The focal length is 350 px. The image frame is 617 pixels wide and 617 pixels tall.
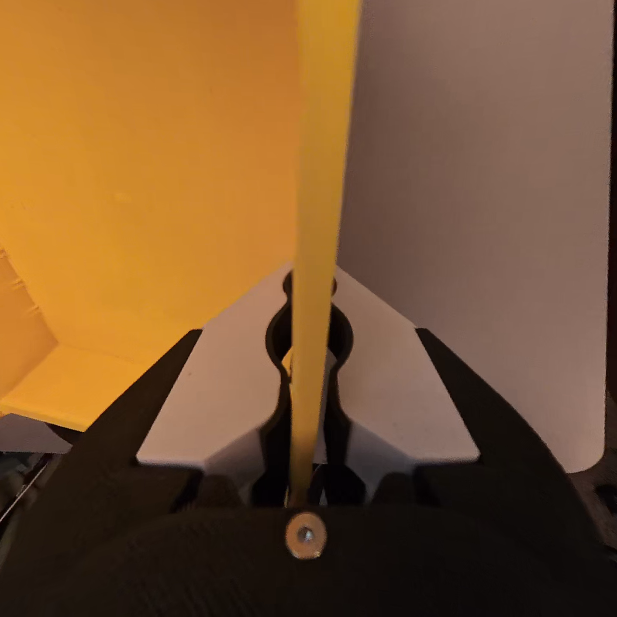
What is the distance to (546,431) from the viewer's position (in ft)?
0.729

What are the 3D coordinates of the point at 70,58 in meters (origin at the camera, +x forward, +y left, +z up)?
(0.131, 0.092, 0.097)

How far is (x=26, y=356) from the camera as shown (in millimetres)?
231

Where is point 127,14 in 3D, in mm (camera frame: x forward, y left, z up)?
(118, 63, 103)

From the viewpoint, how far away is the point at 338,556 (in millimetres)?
50

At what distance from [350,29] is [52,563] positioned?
0.082m

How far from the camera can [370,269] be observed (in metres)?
0.199

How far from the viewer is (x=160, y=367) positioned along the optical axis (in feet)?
0.278

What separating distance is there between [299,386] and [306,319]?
1.7 centimetres

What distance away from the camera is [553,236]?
163 mm

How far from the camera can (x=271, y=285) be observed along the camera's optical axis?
0.114 meters

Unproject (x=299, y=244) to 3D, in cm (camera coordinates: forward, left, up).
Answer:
(5.7, 0.1, 1.1)

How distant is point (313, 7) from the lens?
0.038 m

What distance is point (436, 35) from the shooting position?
0.137 m
